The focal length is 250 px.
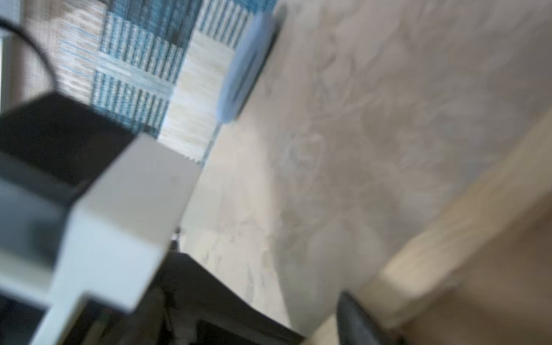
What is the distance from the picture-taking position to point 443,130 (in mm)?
104

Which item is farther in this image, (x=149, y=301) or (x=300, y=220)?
(x=300, y=220)

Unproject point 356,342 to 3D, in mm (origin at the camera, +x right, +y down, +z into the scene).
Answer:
(24, 49, 82)

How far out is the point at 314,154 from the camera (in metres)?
0.170

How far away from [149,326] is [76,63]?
53.1 cm

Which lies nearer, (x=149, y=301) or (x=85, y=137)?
(x=85, y=137)

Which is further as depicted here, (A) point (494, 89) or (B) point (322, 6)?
(B) point (322, 6)

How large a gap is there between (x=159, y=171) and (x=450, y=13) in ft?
0.438

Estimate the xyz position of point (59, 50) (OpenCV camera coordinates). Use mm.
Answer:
(-390, -205, 403)

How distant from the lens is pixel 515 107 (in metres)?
0.087

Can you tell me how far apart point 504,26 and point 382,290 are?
9.8 cm

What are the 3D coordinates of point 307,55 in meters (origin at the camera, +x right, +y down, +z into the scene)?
(0.026, -0.096, 0.220)

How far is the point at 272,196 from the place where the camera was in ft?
0.675

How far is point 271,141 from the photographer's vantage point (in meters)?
0.235

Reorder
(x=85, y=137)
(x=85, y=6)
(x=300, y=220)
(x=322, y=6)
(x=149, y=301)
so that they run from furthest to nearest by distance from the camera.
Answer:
(x=85, y=6) → (x=322, y=6) → (x=300, y=220) → (x=149, y=301) → (x=85, y=137)

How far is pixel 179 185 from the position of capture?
6.3 centimetres

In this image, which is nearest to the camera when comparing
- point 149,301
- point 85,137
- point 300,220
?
point 85,137

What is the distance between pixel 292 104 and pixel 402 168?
4.91 inches

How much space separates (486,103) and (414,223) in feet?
0.151

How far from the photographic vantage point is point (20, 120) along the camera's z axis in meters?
0.049

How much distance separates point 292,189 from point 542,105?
0.402 feet

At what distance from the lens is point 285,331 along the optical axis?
0.131 meters

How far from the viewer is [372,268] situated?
11.5 cm
